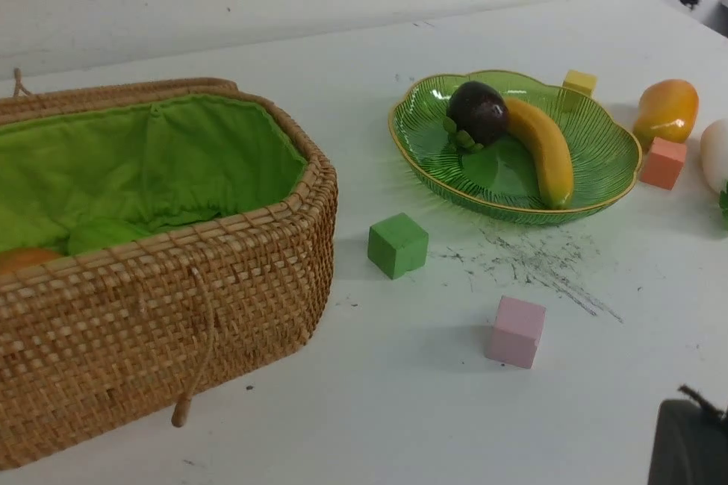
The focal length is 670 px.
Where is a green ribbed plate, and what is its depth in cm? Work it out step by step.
Pixel: (484, 180)
Opposite edges: (393, 108), (632, 186)
Apparent size = sqrt((632 - 393)**2 + (186 - 108)**2) = 251 px
Real size ~ 24.5 cm
Distance = focal length * real size / apparent size = 670 * 24.5 / 251 = 65.4 cm
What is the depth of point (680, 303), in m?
0.592
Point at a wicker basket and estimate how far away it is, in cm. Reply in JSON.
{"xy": [116, 329], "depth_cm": 35.7}
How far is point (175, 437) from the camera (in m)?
0.413
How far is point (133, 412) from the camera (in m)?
0.405
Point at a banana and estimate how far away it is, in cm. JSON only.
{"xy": [534, 129], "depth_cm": 68.8}
